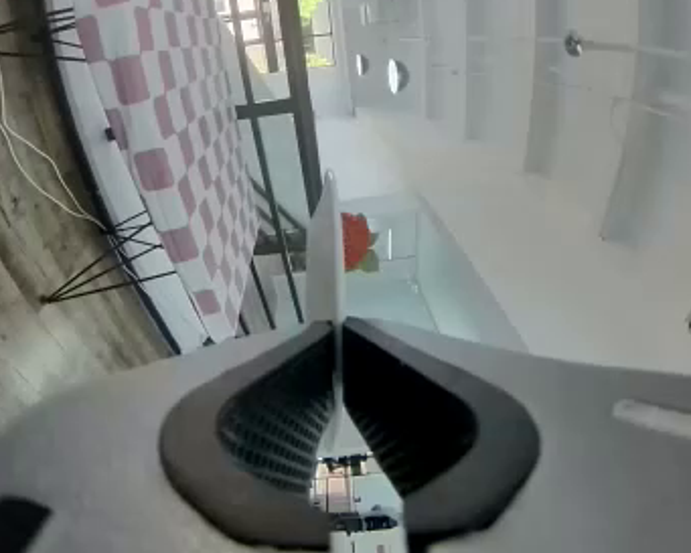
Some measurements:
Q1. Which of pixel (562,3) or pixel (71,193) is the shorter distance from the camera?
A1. pixel (71,193)

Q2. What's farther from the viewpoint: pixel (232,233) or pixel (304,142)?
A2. pixel (304,142)

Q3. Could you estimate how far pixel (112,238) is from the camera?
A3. 4.3 feet

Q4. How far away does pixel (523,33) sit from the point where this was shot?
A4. 9.0 feet

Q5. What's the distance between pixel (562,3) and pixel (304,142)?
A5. 12.1 feet

